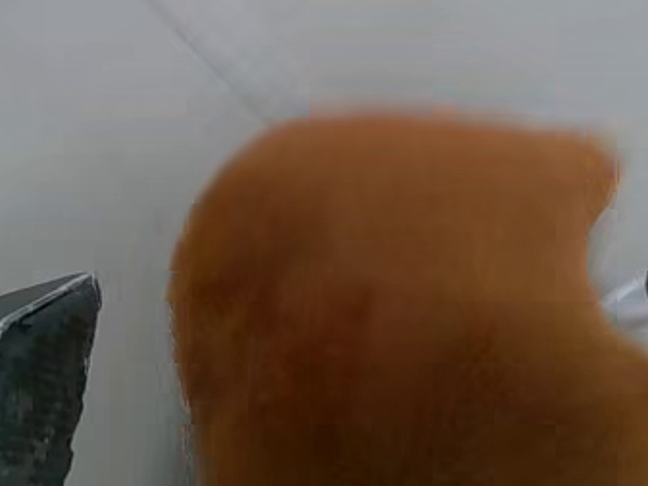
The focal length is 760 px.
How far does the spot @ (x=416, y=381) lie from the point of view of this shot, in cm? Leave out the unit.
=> 8.9
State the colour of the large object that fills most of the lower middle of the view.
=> It is a brownish orange.
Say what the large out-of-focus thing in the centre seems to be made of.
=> Possibly soft fabric or plush, but too blurry to be sure
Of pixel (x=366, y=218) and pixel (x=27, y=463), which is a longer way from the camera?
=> pixel (x=366, y=218)
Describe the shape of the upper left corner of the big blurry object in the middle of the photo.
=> Broad and rounded
